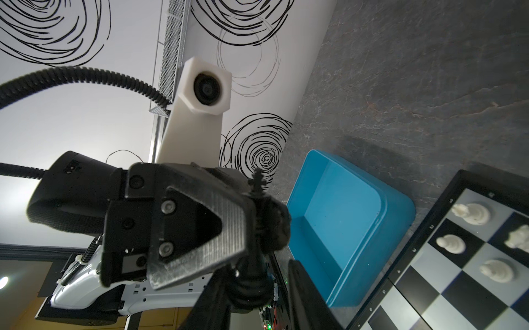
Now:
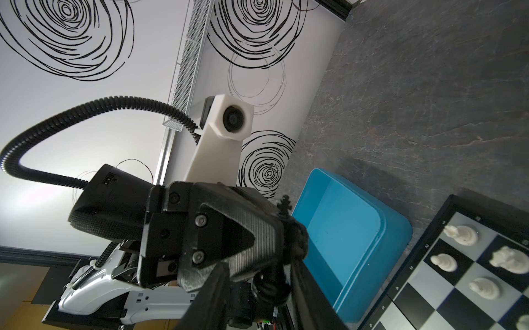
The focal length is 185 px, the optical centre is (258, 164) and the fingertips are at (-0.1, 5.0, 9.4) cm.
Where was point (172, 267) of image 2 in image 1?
[142, 261]
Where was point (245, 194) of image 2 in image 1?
[222, 174]
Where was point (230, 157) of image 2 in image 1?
[207, 135]
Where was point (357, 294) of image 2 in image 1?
[356, 278]
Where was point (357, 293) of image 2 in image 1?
[357, 277]
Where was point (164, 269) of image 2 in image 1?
[131, 264]
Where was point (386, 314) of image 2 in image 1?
[386, 298]
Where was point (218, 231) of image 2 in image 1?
[190, 218]
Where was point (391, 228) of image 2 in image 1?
[393, 209]
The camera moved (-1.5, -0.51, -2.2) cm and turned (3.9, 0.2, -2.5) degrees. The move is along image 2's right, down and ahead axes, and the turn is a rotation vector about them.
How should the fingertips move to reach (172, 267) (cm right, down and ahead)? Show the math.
Same point in image 1: (142, 261)
Lens distortion: small
Without the rotation = (142, 261) rotated by (-3.9, -0.2, 2.5) degrees = (132, 272)
Parallax in x = 132 - 172 = -40 px
Pixels from centre = 132 - 258 = -126 px
Depth = (focal length * move right - pixels from centre * move ahead) / parallax = (185 * (-1.5) - (-126) * (-2.2)) / (-40) = (-277.5 - 277.2) / (-40) = -554.7 / (-40) = 13.9 cm
Right of the camera: about -6.5 cm
Down from the camera: about 7.3 cm
From the fingertips = (right, down, depth) - fingertips = (-6.5, 7.3, 13.9) - (-0.1, 5.0, 9.4) = (-6.4, 2.3, 4.5) cm
Between the fingers? no
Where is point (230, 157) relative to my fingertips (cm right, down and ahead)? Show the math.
Same point in image 1: (207, 135)
Lens distortion: small
Without the rotation = (207, 135) rotated by (-3.9, -0.2, 2.5) degrees = (208, 146)
Parallax in x = 208 - 230 = -22 px
Pixels from centre = 208 - 258 = -50 px
Depth = (focal length * move right - pixels from centre * move ahead) / parallax = (185 * (-1.5) - (-50) * (-2.2)) / (-22) = (-277.5 - 110) / (-22) = -387.5 / (-22) = 17.6 cm
Right of the camera: about -2.7 cm
Down from the camera: about -0.5 cm
From the fingertips = (right, down, depth) - fingertips = (-2.7, -0.5, 17.6) - (-0.1, 5.0, 9.4) = (-2.6, -5.5, 8.2) cm
Between the fingers? no
